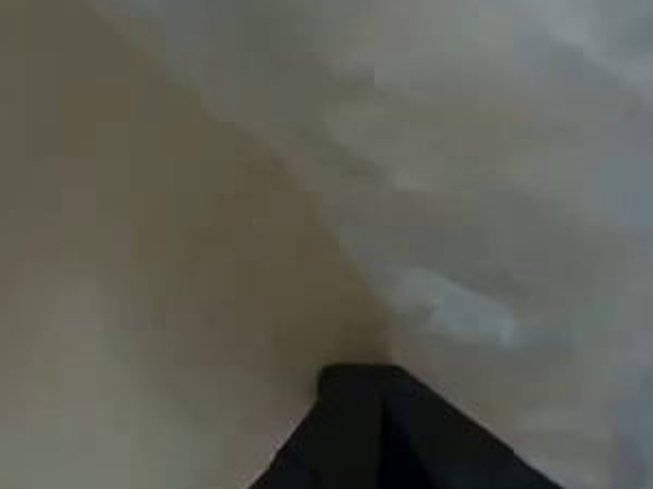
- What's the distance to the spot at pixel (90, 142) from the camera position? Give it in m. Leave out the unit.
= 0.091
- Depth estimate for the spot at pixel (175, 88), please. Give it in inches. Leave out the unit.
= 3.6
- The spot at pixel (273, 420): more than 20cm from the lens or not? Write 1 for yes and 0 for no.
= 0
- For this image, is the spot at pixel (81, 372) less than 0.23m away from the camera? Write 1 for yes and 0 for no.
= 1
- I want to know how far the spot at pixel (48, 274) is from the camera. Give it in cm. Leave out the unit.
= 9.4
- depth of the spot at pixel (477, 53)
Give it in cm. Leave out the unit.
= 9.9
